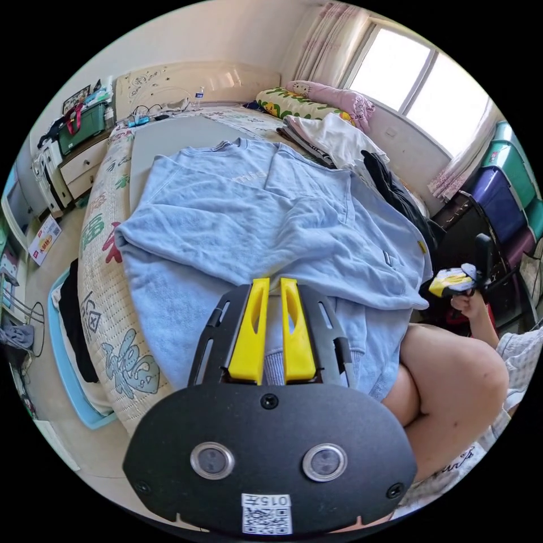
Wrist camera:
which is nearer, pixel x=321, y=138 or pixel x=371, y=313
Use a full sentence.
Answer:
From the camera's viewpoint, the closer of pixel x=321, y=138 and pixel x=371, y=313 is pixel x=371, y=313.
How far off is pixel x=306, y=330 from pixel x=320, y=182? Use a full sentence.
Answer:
A string stretched from pixel x=320, y=182 to pixel x=306, y=330 would measure 40.8 cm.
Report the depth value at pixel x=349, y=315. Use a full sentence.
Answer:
Seen from the camera, pixel x=349, y=315 lies at a depth of 20.5 cm.
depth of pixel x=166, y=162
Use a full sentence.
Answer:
From where the picture was taken, pixel x=166, y=162 is about 29.1 cm away.
